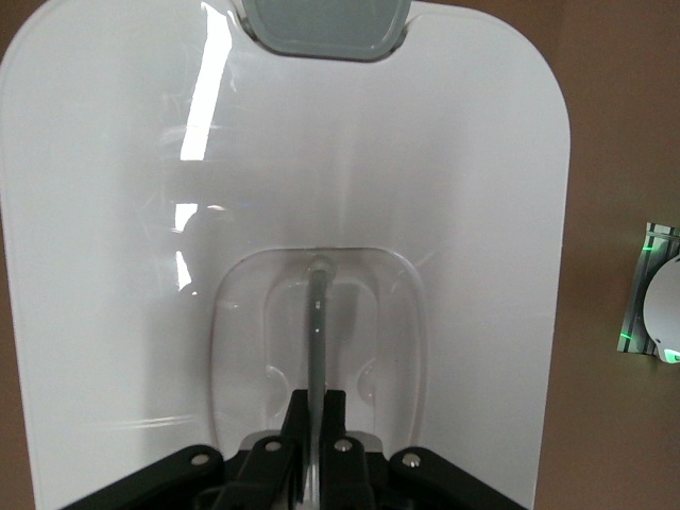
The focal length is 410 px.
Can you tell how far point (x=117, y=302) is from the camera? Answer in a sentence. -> The depth of point (x=117, y=302) is 7.0 inches.
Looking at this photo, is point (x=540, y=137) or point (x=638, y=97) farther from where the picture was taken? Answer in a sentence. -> In terms of distance to the camera, between point (x=540, y=137) and point (x=638, y=97) the larger belongs to point (x=638, y=97).
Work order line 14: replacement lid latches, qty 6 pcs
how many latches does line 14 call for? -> 6 pcs
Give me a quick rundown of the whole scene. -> A glossy white plastic panel with rounded corners fills most of the view, with a grey tab at its top edge and a clear recessed section near the middle. Black gripper fingers come in from the bottom around a thin grey upright piece. The surface behind is brown, and a round pale disc on a metallic-looking part with green glints sits at the right edge.
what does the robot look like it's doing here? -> It seems to be gripping or reaching for the thin upright piece in the middle of the plastic surface.
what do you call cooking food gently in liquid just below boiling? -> Simmering
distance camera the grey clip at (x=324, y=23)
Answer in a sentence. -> The grey clip at (x=324, y=23) is at a depth of 6.7 inches.
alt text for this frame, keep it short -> Black gripper over a glossy plastic lid
